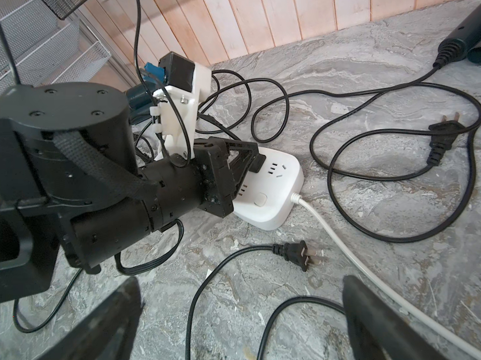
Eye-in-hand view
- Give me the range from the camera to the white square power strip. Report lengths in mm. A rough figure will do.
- Estimated at 275 millimetres.
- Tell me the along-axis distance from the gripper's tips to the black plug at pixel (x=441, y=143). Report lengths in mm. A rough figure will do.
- 165 millimetres forward.
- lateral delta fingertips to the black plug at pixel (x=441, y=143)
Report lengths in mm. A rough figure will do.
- From here, 216 millimetres to the right.
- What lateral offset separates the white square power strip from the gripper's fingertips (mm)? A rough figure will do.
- 23 millimetres to the right, more or less.
